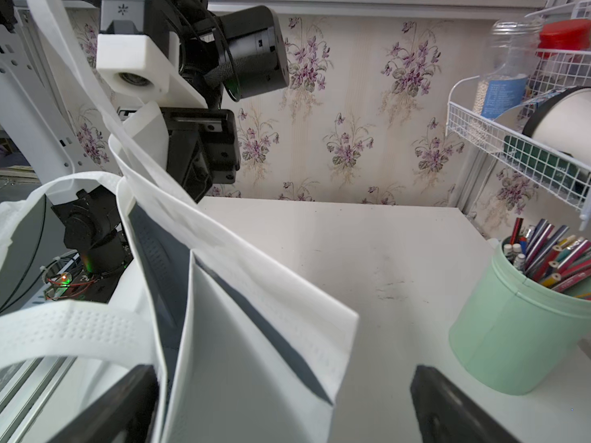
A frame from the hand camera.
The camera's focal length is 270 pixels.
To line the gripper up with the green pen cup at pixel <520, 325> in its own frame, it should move 10 inches right and 5 inches down.
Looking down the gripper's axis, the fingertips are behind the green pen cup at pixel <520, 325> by 6 inches.
